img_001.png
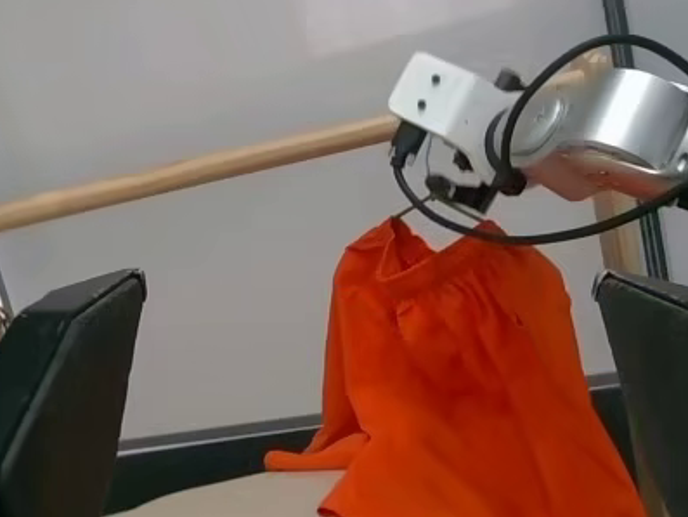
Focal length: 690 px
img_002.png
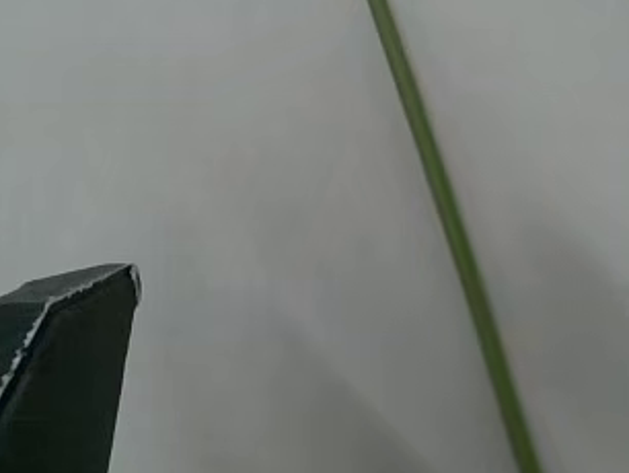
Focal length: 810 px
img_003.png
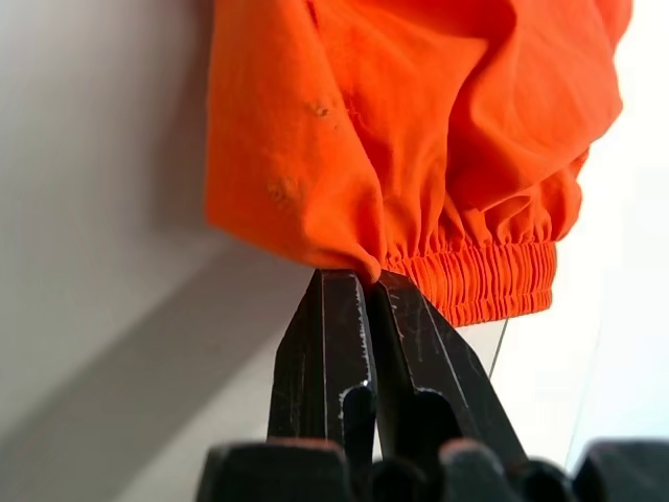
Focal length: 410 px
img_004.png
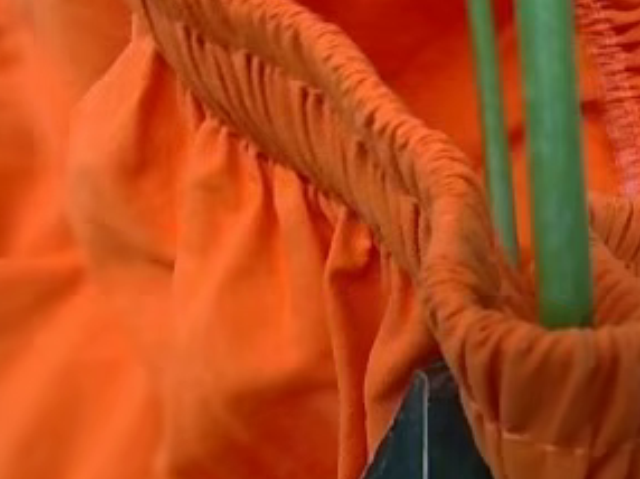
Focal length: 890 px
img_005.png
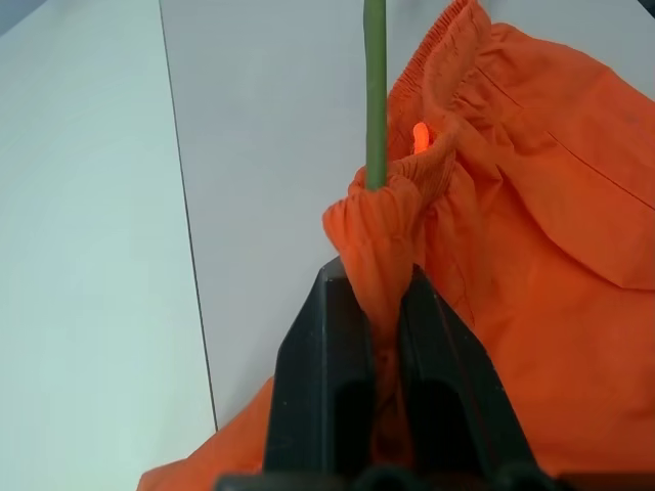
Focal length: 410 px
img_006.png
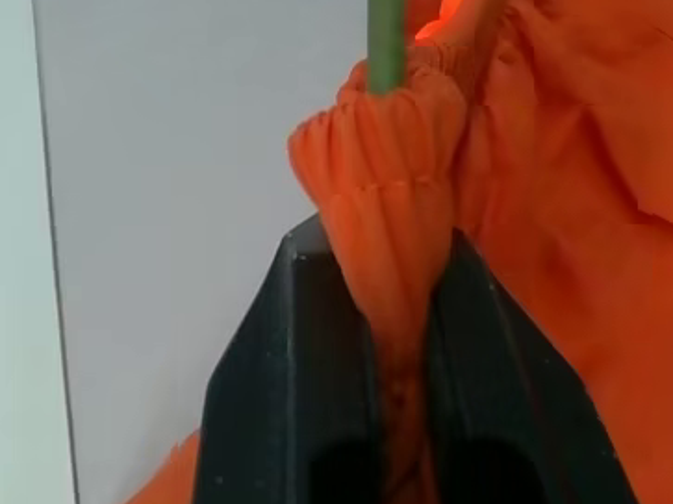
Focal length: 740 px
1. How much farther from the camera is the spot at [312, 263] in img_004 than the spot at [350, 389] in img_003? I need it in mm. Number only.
60
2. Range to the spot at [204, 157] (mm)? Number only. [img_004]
133
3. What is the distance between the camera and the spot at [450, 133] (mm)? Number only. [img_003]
114
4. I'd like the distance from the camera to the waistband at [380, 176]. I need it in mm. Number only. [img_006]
70
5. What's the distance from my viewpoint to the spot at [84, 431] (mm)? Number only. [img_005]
322
